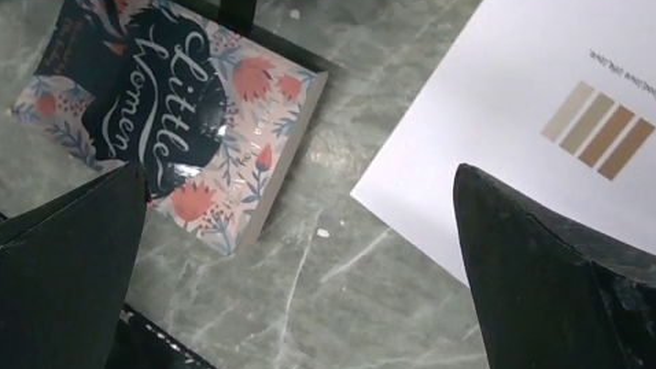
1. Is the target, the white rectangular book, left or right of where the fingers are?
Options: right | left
right
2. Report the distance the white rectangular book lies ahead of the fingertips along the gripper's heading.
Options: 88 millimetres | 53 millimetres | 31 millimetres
88 millimetres
